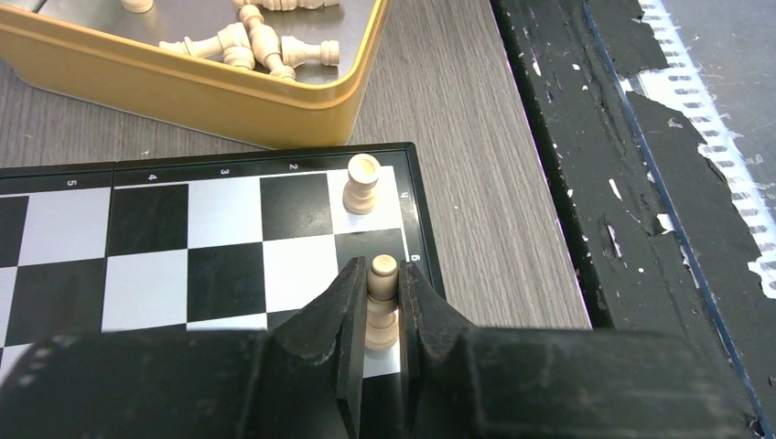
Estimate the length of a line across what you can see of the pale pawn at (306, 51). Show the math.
True size ≈ 3.0 cm
Opposite edges: (282, 51), (339, 51)
Apparent size = 339 - 282 = 57 px
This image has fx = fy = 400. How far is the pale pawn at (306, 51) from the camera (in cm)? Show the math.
Distance from the camera = focal length * true size / apparent size = 400 * 3.0 / 57 = 21.1 cm
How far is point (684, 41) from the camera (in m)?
0.281
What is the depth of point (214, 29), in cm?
22.8
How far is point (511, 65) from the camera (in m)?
0.263
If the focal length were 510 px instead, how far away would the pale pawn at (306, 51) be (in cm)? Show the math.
Distance from the camera = focal length * true size / apparent size = 510 * 3.0 / 57 = 26.8 cm
